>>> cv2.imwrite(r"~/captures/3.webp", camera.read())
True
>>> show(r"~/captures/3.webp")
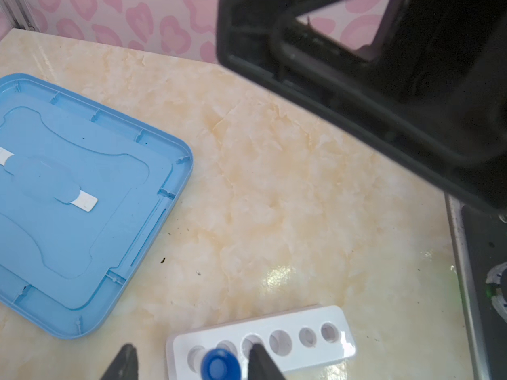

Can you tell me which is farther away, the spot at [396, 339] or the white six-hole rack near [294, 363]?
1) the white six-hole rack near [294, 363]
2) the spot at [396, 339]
2

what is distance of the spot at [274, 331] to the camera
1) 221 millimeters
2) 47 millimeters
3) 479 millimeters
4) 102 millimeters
1

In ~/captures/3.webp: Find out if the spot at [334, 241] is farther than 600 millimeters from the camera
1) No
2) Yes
1

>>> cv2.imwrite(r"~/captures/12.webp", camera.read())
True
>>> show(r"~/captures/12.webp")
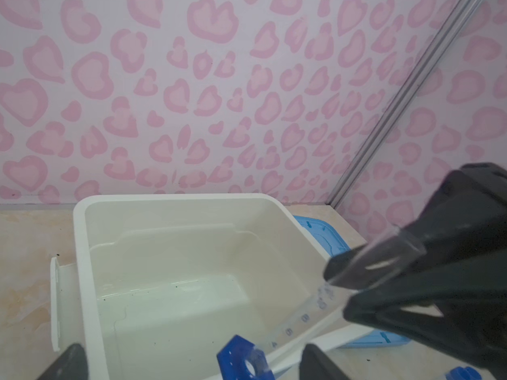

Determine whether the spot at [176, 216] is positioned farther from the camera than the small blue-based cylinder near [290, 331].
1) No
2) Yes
2

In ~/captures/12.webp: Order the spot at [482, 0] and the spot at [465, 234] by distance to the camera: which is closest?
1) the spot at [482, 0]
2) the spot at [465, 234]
2

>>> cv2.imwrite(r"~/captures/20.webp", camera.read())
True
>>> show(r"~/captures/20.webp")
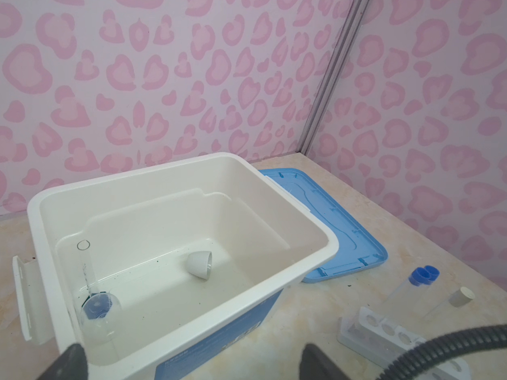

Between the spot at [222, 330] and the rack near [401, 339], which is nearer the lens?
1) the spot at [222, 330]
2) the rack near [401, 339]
1

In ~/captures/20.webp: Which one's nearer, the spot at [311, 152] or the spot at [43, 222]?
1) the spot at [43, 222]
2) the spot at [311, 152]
1

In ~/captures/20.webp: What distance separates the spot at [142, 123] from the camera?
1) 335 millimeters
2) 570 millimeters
2

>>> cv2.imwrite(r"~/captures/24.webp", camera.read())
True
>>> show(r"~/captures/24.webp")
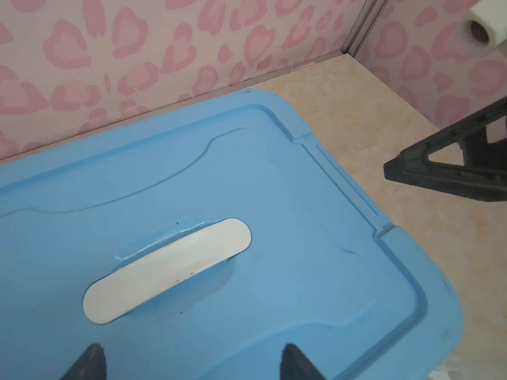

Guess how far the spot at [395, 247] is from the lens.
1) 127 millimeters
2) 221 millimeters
2

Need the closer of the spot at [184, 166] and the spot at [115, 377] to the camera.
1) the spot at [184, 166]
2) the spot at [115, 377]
2

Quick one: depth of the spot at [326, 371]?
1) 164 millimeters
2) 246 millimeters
1

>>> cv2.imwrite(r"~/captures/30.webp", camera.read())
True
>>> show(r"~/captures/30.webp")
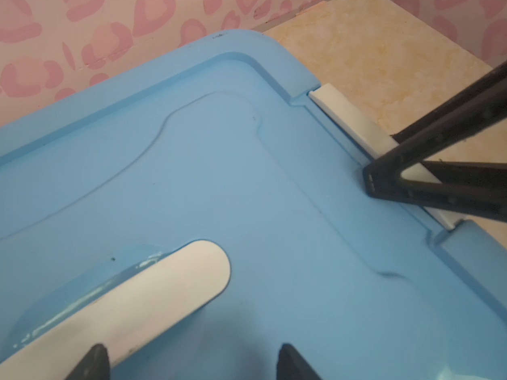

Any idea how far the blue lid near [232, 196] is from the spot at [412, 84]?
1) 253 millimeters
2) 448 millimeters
2

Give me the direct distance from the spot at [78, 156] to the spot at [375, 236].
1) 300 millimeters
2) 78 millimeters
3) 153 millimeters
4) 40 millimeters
3

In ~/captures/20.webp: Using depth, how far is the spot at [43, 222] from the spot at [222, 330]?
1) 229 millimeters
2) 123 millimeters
1

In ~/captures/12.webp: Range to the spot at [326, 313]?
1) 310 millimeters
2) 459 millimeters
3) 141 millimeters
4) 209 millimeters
3

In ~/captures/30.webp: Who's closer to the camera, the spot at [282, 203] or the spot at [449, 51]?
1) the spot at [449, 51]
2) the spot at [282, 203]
2

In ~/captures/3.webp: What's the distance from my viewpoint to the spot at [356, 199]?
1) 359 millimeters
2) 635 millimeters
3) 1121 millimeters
1

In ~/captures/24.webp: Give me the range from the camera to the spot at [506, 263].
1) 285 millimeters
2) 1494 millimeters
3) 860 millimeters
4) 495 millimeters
4

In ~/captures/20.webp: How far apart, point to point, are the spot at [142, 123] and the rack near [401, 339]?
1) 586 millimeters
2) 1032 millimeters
1

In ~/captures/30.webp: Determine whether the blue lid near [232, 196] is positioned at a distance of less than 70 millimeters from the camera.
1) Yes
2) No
2

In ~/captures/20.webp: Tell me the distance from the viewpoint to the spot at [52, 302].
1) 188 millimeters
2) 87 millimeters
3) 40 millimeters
1

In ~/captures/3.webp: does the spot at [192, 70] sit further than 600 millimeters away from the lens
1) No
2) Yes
1

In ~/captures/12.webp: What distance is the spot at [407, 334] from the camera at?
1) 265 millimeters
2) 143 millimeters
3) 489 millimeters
2

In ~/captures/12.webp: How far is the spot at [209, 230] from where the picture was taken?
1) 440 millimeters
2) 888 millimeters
1

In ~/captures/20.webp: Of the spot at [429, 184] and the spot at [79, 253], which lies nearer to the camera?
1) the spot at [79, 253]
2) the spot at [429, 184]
1

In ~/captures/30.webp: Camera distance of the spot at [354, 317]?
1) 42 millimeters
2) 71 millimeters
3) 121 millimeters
3

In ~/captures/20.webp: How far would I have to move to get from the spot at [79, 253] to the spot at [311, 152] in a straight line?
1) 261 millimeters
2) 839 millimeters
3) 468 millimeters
2

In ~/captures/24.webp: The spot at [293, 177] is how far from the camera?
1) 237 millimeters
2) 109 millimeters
1

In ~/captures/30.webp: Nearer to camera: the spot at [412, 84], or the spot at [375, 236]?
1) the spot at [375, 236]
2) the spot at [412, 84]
1

